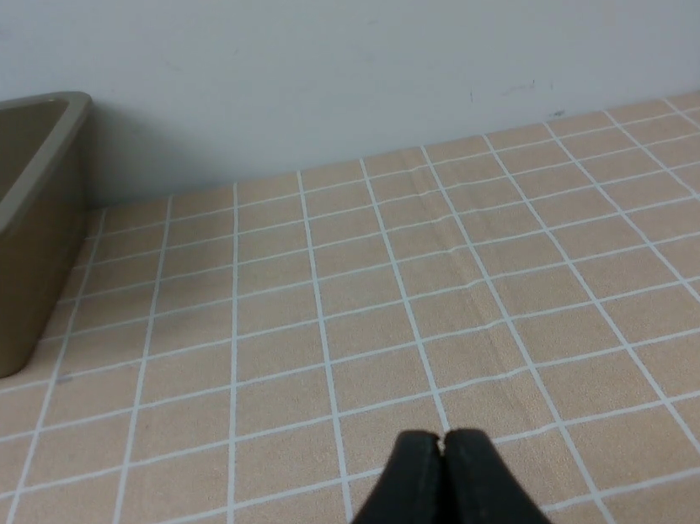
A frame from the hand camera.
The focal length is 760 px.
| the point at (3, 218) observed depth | 15 inches |
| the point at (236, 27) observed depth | 21 inches |
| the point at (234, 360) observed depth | 16 inches |
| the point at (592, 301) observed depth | 15 inches |
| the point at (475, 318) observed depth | 16 inches |
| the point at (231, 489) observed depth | 13 inches |
